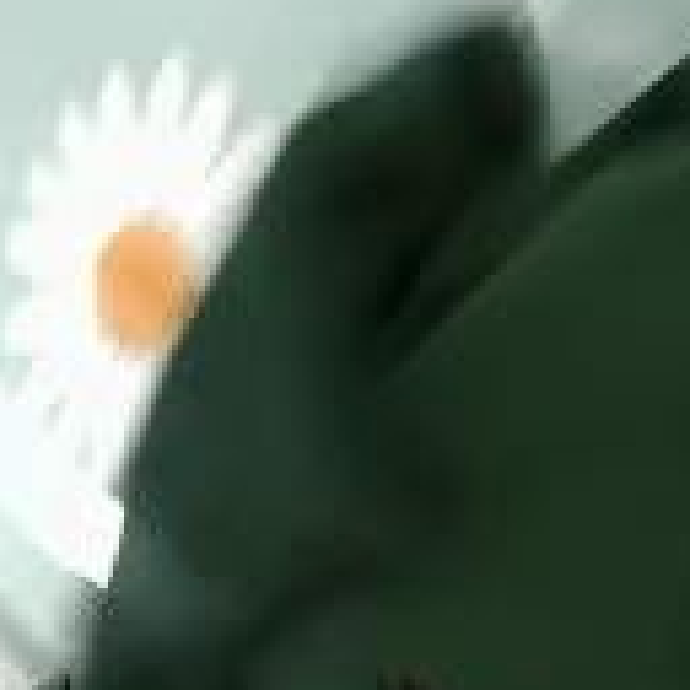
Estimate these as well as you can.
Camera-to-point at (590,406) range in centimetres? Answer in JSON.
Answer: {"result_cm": 29.5}
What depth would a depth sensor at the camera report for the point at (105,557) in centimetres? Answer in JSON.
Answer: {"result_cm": 39.5}
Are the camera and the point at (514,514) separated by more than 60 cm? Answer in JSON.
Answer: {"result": false}
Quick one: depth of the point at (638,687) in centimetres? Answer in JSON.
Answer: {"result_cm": 29.4}
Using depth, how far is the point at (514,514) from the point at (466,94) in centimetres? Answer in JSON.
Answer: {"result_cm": 10.3}
